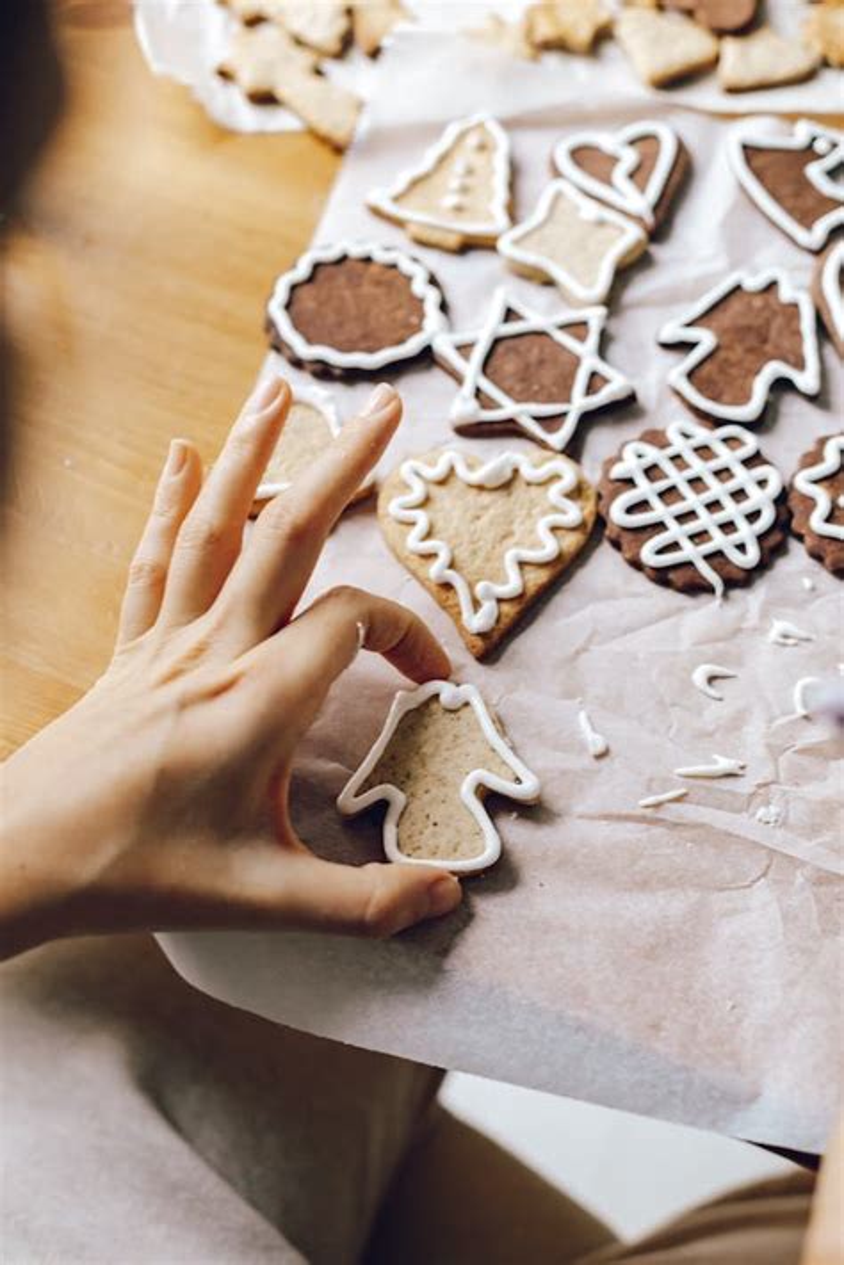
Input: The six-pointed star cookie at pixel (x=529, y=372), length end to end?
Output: About 63 millimetres.
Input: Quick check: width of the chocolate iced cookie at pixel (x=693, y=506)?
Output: About 60 millimetres.
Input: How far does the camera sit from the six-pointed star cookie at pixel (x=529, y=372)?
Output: About 651 millimetres.
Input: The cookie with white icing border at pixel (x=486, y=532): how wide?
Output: About 64 millimetres.
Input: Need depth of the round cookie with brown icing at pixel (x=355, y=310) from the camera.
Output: About 662 millimetres.
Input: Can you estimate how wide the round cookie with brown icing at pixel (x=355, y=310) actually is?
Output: About 58 millimetres.
